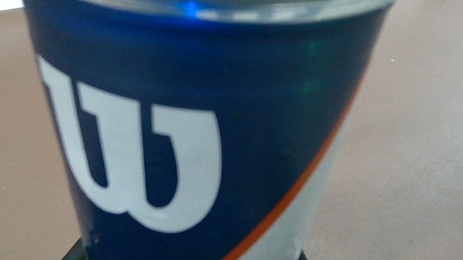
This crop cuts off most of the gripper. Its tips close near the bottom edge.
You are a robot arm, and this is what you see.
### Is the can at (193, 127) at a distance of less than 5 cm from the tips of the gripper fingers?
no

